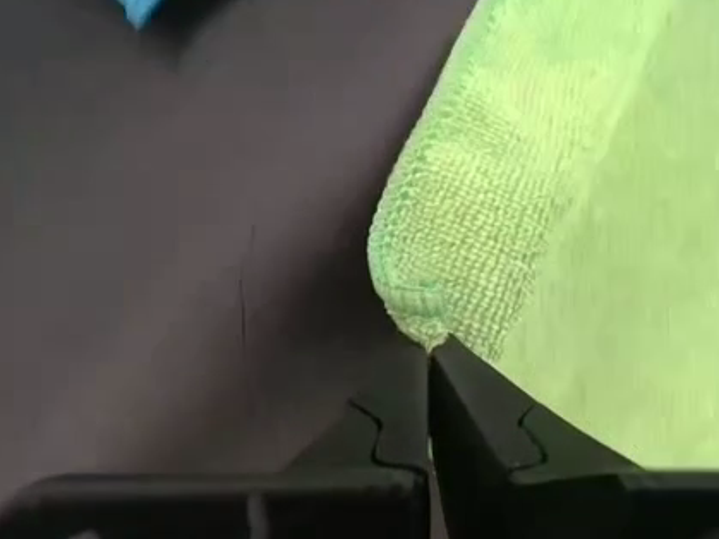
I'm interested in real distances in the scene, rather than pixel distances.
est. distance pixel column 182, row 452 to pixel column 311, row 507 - 19 cm
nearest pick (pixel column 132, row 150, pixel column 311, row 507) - pixel column 311, row 507
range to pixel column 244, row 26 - 20 cm
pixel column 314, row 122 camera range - 20 cm
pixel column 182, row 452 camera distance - 20 cm
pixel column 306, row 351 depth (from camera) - 21 cm
